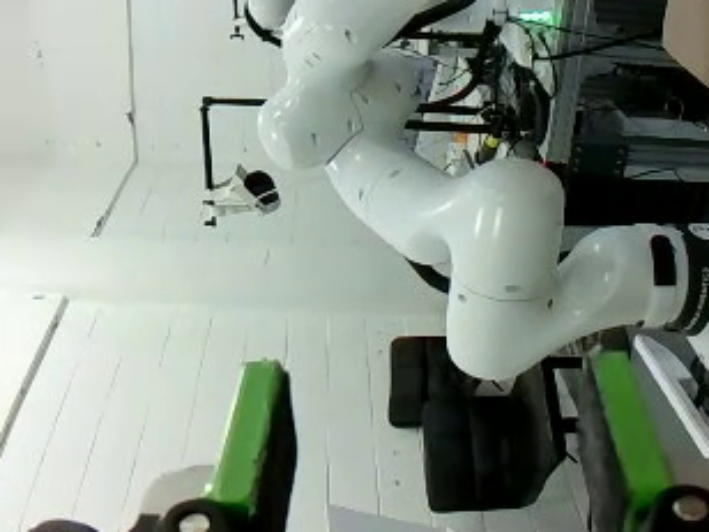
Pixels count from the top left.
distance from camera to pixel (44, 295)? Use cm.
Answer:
Looks like 340.7 centimetres.
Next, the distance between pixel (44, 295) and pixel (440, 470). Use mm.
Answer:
About 1813 millimetres apart.
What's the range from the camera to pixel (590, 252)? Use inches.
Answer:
I'd say 34.5 inches.
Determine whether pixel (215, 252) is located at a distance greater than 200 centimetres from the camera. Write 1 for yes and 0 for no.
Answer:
1
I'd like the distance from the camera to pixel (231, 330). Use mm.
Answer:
Pixel (231, 330) sits about 3402 millimetres away.
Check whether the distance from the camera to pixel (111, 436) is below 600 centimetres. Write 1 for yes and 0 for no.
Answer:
1
